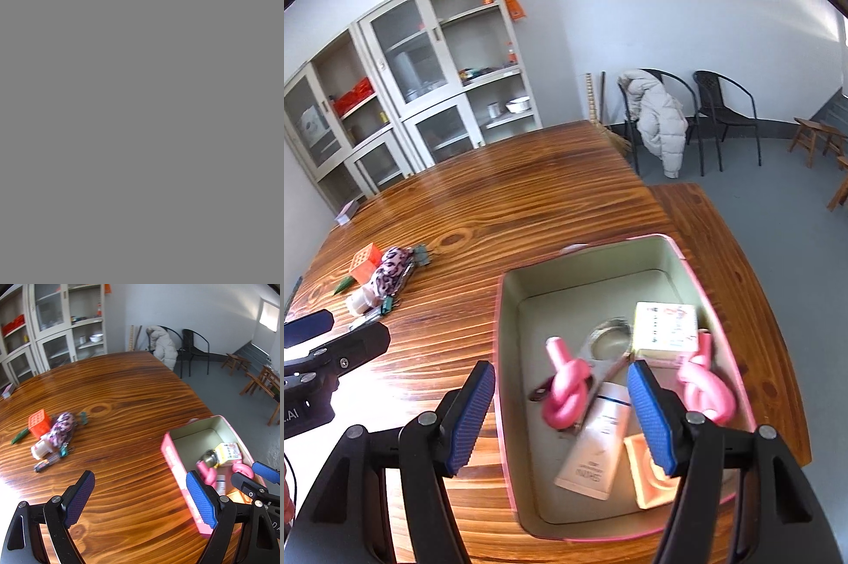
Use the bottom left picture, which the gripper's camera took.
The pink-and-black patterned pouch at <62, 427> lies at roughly 26.9 centimeters from the camera.
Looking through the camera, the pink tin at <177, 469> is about 22.6 centimeters away.
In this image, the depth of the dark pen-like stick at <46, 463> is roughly 24.2 centimeters.
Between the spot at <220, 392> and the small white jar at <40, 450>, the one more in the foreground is the small white jar at <40, 450>.
